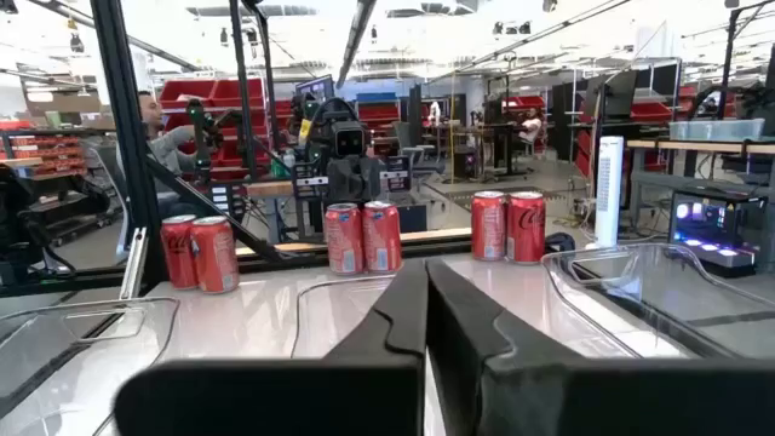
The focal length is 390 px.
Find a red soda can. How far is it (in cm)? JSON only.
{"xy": [488, 212], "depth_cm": 71.3}
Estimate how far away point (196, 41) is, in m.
4.274
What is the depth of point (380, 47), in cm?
457.2
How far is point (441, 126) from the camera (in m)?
4.693
